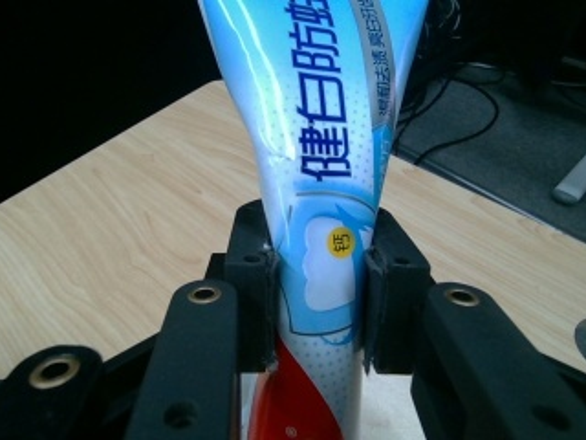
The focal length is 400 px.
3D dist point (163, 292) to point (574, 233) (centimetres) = 121.3
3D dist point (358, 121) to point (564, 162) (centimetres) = 153.9
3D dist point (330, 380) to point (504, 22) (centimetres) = 175.2
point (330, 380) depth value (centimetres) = 8.4
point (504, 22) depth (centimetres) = 147.1
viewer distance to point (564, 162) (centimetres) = 133.5
